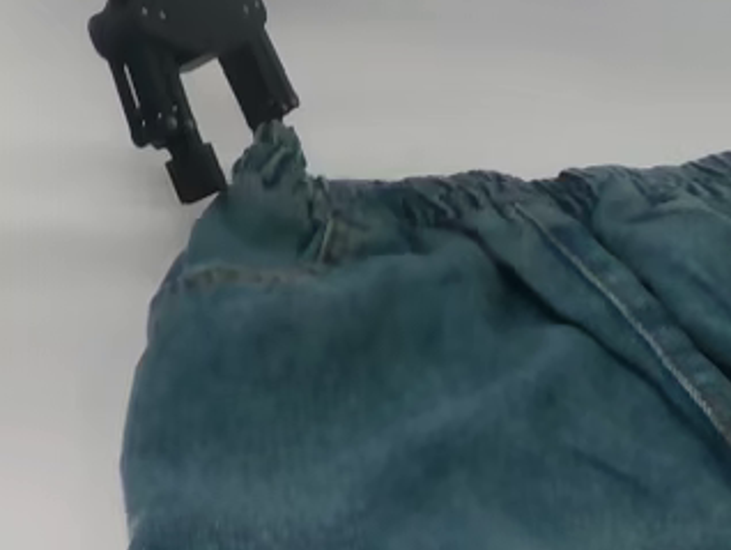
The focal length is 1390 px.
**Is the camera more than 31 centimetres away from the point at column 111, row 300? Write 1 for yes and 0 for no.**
1

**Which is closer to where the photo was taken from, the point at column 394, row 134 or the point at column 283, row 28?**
the point at column 394, row 134

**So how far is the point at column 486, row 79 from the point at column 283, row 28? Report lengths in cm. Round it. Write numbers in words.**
twelve centimetres

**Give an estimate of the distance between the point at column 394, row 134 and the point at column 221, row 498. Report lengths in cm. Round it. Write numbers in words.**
twenty-eight centimetres

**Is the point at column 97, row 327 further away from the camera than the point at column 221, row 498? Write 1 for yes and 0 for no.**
1

